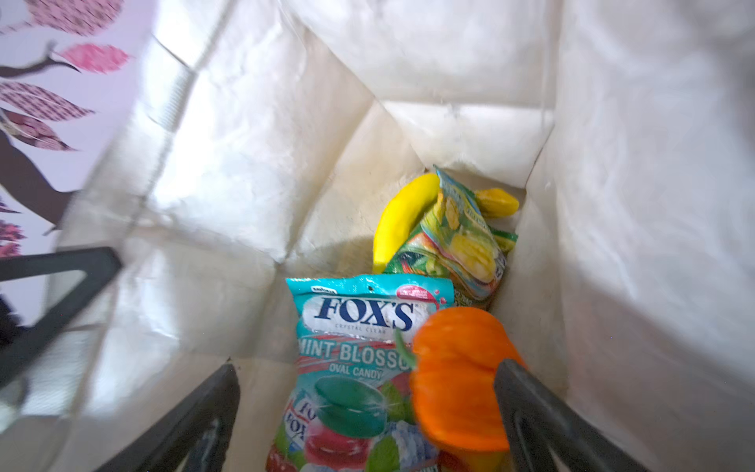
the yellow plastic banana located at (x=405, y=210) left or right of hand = right
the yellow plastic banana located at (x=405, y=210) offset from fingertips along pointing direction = 172 mm
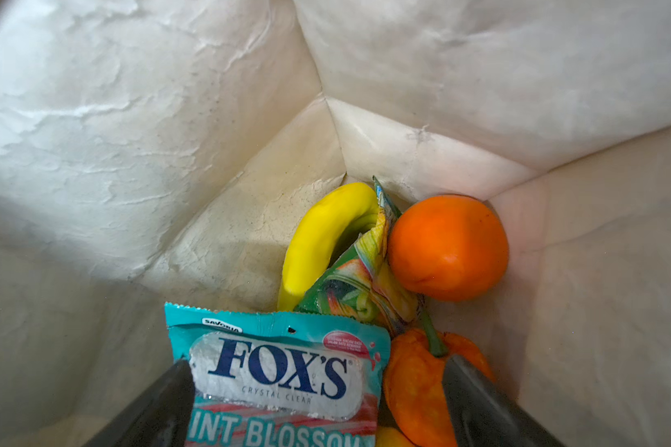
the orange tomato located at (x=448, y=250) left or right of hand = right
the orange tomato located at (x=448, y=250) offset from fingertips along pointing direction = 87 mm
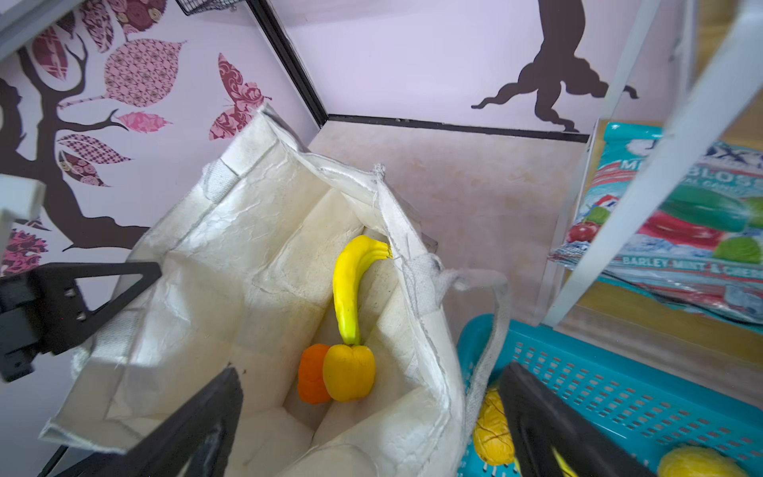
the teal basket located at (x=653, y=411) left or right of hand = right
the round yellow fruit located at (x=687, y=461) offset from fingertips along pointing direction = 49 mm
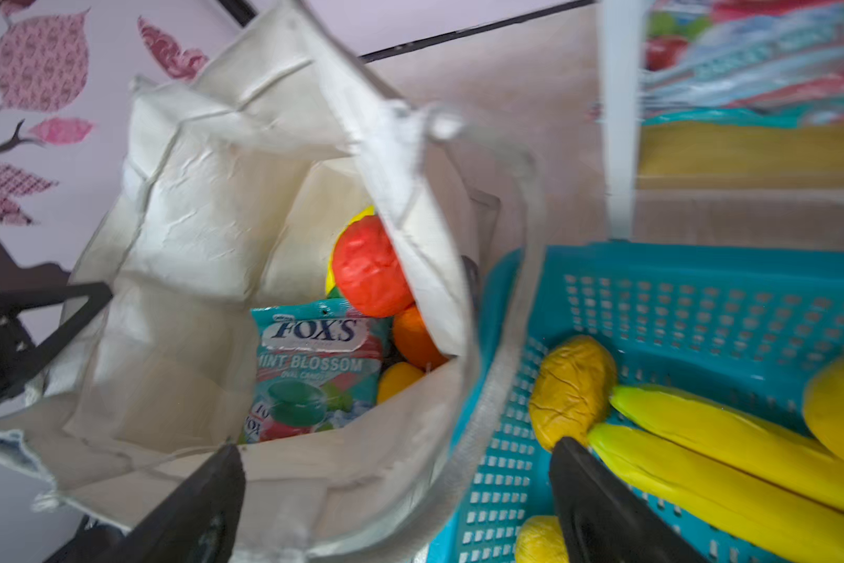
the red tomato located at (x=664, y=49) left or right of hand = right
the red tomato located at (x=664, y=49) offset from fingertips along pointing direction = 119 mm
